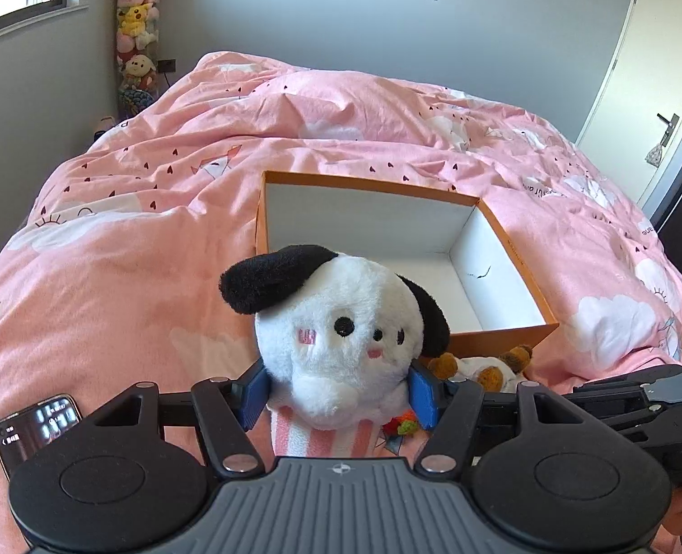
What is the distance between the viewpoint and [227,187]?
1.497 ft

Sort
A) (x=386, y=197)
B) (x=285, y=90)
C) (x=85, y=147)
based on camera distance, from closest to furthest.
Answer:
(x=386, y=197), (x=285, y=90), (x=85, y=147)

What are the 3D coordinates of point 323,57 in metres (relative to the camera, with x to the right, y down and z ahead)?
(-0.102, -1.309, 1.696)

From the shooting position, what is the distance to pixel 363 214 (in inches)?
16.52

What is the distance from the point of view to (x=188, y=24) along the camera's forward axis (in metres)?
1.412

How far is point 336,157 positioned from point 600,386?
567 millimetres

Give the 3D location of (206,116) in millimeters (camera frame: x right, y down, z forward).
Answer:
(-273, -329, 593)

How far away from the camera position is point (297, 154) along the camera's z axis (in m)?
0.568

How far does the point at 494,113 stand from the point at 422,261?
1.041 m

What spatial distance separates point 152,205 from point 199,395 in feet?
1.426

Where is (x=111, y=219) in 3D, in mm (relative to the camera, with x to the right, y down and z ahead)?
(-250, -64, 303)

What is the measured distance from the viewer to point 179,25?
140.6cm

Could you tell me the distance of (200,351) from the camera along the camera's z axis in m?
0.309

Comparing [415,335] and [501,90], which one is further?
[501,90]

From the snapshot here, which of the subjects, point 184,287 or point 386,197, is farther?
point 386,197

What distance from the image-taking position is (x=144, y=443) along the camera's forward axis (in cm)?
5.9

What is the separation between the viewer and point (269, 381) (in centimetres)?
11.9

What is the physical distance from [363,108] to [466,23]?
162.6 centimetres

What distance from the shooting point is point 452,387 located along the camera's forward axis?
99 mm

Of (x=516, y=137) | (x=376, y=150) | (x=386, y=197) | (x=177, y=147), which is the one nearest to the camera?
(x=386, y=197)

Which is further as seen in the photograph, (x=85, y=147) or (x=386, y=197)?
(x=85, y=147)

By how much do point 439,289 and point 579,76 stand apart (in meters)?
2.514

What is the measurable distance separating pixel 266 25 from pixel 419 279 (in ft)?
6.145
